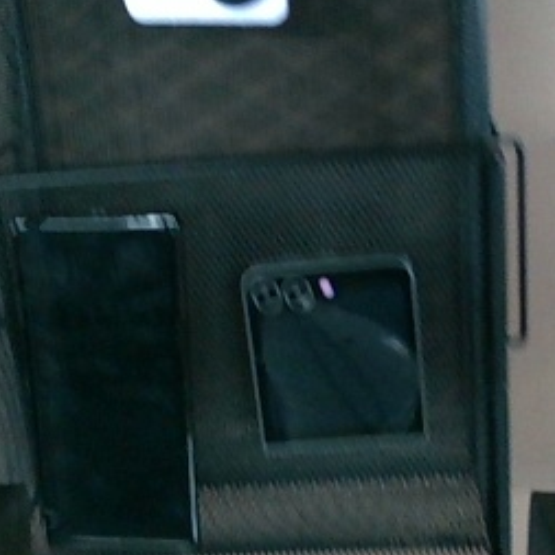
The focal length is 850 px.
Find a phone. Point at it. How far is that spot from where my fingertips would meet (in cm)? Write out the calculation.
Where the fingertips would meet: pixel (287, 512), depth ~ 16.4 cm
Phone: pixel (102, 277), depth ~ 40.3 cm
Ahead = object depth - fingertip depth = 40.3 - 16.4 = 23.9 cm
Right of the fingertips ~ -10.4 cm
Down from the fingertips ~ -2.4 cm
Distance = sqrt(ahead**2 + right**2 + down**2) = sqrt(23.9**2 + (-10.4)**2 + (-2.4)**2) = 26.2 cm
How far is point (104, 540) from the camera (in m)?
0.415
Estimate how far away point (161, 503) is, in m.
0.420
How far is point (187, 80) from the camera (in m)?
0.472
